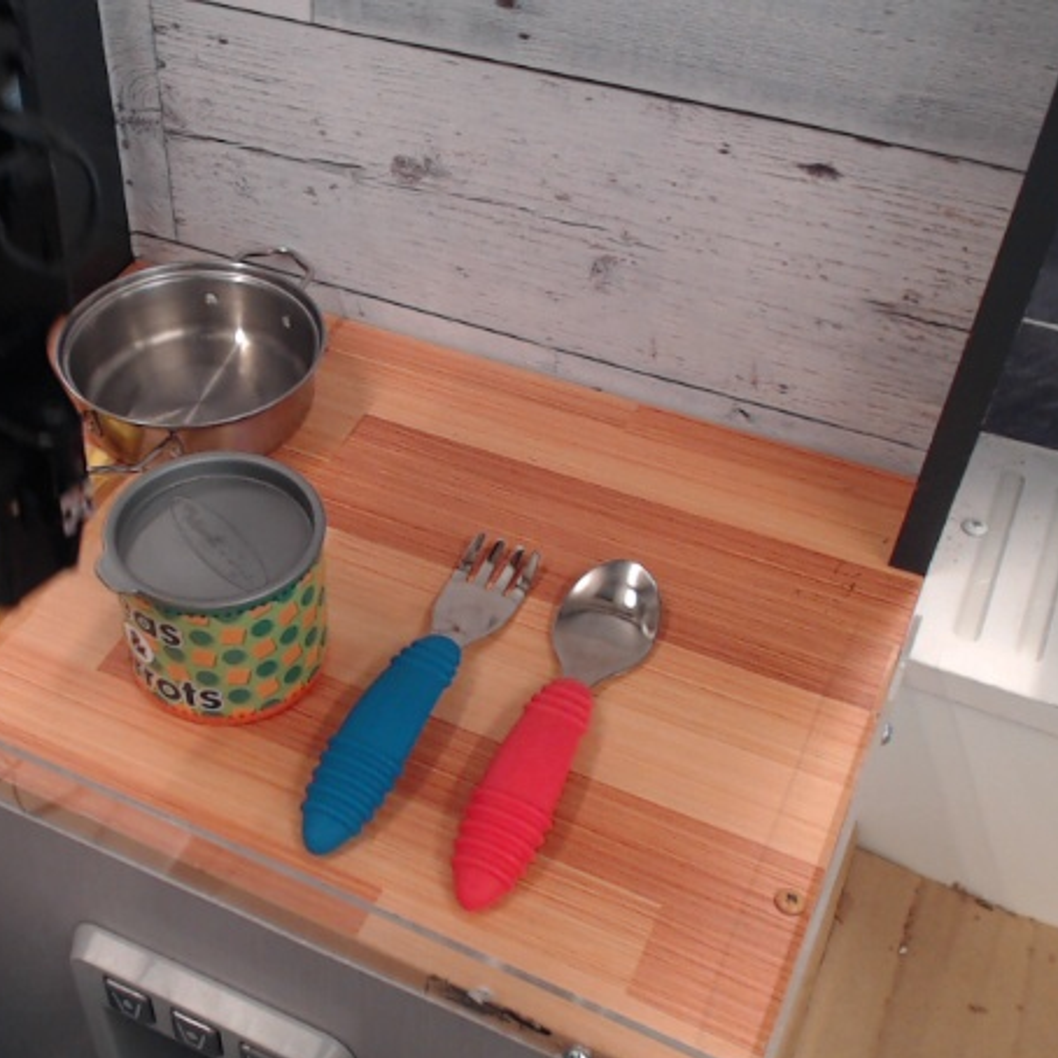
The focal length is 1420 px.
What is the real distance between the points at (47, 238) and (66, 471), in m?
0.058
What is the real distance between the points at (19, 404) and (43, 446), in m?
0.011
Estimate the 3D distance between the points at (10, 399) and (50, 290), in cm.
3.8
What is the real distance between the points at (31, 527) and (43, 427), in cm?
3.5
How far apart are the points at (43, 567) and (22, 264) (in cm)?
7.9
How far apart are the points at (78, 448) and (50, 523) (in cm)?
2.8
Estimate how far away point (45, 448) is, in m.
0.329
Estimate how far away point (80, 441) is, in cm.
34.5
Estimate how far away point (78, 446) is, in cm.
34.5
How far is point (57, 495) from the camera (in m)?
0.334
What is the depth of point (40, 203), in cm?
33.6
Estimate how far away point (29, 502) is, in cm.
34.1
